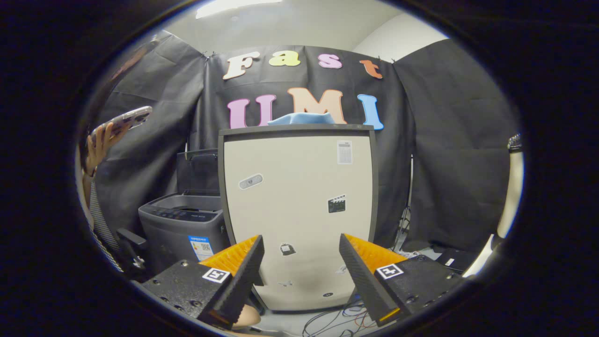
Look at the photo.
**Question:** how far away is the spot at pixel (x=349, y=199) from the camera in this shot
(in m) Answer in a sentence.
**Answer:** Relative to the camera, the spot at pixel (x=349, y=199) sits at a depth of 0.300 metres.

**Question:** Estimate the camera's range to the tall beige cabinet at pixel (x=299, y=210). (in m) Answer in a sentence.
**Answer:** The estimated depth of the tall beige cabinet at pixel (x=299, y=210) from the camera is 0.289 metres.

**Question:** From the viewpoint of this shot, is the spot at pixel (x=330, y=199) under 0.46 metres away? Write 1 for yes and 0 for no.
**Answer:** 1

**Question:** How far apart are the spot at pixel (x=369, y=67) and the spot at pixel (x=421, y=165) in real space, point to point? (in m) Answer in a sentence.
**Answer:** Measured in 3D, the distance from the spot at pixel (x=369, y=67) to the spot at pixel (x=421, y=165) is 0.974 metres.

